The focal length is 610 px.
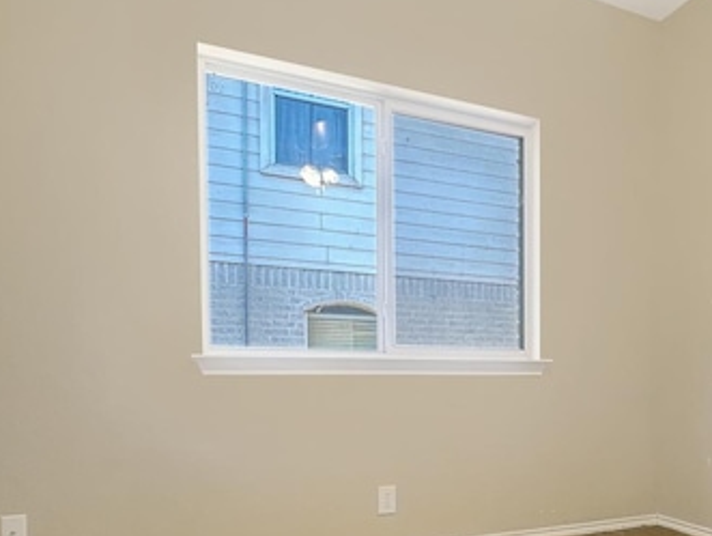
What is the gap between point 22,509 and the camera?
2242mm

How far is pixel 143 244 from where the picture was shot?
2.42 meters

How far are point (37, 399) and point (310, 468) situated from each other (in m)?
0.96

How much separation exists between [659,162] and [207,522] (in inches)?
108

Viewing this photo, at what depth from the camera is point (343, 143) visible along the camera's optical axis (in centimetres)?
278

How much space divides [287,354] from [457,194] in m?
1.10

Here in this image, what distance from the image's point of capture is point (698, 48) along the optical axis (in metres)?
2.86

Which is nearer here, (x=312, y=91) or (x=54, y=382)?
(x=54, y=382)

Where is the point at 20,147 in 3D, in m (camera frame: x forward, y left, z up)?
(2.36, 1.07, 0.38)

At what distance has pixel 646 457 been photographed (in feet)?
9.55

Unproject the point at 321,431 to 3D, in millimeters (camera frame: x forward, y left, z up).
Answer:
(2509, 120, -673)

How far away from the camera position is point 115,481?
2.31 metres

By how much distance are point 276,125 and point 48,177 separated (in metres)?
0.84

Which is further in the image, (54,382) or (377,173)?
(377,173)

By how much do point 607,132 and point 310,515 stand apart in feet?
7.63

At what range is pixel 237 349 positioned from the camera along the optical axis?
2.54 m

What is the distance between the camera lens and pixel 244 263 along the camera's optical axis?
2620mm

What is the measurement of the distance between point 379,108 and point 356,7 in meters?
0.41

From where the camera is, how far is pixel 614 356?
2922mm

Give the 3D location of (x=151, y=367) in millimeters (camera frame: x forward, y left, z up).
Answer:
(2380, 704, -371)
